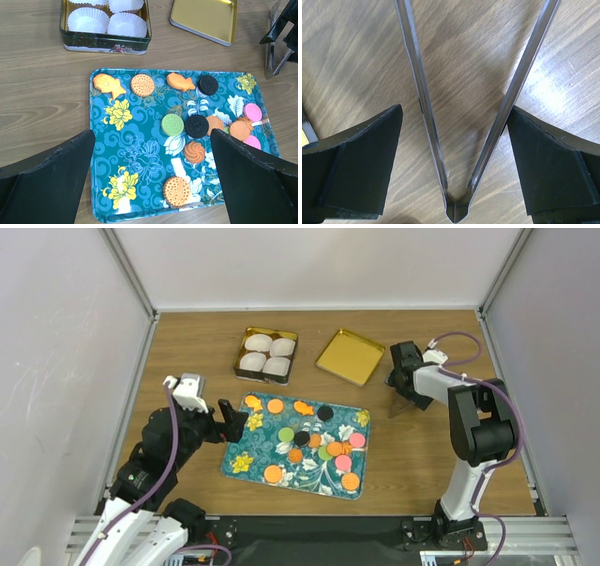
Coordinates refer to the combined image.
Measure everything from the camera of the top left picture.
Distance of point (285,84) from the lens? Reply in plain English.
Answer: 0.513m or so.
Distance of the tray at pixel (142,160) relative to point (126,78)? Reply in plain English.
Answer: Just about 0.163m.
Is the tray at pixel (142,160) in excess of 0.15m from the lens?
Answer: Yes.
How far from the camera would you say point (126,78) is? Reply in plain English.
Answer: 0.403m from the camera.
